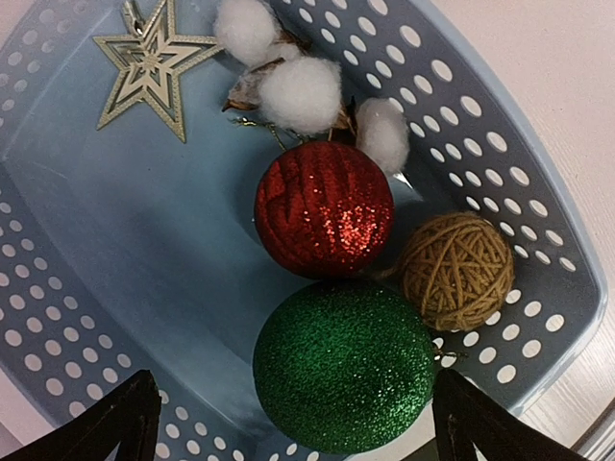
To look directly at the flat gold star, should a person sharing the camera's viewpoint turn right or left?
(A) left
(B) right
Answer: (A)
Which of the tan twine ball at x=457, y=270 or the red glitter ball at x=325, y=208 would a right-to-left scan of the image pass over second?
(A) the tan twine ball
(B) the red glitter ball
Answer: (B)
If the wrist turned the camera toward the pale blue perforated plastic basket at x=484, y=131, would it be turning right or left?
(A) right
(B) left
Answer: (A)
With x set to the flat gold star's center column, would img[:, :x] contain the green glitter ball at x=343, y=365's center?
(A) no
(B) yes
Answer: (A)
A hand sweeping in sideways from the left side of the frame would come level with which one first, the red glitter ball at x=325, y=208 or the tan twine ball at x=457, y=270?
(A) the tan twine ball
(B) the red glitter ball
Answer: (B)
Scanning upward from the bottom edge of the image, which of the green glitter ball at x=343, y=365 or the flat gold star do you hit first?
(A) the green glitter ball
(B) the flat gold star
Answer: (A)
